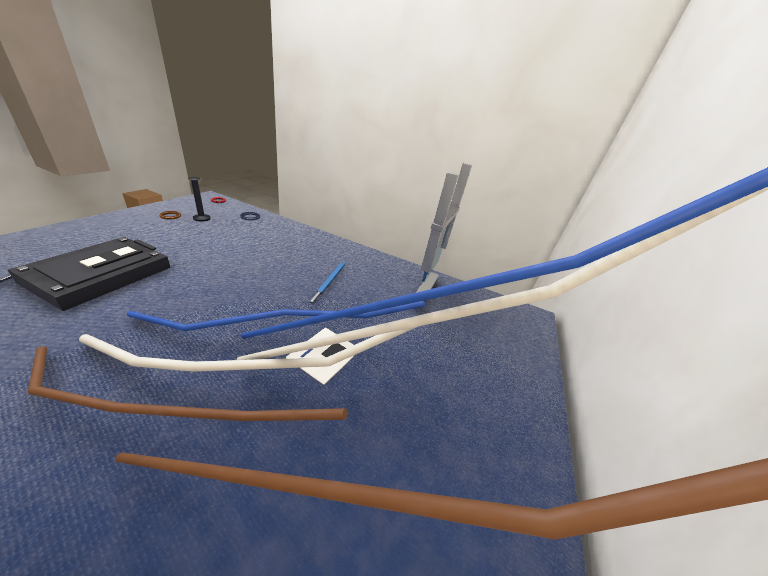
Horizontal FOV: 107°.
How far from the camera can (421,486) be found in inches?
21.16

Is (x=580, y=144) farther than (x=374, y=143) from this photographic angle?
No

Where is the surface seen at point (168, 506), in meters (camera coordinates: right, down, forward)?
(-0.342, 0.346, 0.455)

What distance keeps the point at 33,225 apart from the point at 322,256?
2503mm

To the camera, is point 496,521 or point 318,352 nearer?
point 496,521

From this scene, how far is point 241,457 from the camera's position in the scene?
528mm

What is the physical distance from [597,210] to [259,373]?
4.414ft

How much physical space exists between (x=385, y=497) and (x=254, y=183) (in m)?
4.408

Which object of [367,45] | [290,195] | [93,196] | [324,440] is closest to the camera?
[324,440]

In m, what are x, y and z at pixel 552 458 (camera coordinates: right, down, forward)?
(0.367, 0.371, 0.625)

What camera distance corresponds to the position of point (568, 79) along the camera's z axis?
1264mm

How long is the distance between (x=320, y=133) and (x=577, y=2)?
4.535 ft

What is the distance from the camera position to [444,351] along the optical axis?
84.3 centimetres

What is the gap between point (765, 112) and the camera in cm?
50.3

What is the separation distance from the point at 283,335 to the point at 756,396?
33.62 inches

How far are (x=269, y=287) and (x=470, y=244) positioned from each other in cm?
126.1

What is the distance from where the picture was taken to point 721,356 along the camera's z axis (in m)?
0.411

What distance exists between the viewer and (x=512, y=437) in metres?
0.651

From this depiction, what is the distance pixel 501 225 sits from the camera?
1.654 meters

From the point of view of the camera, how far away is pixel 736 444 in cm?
35.0

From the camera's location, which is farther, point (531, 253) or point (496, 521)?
point (531, 253)

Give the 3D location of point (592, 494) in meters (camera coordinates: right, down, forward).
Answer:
(0.407, 0.403, 0.560)

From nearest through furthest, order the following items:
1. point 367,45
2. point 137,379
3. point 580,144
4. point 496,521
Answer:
point 496,521 < point 137,379 < point 580,144 < point 367,45
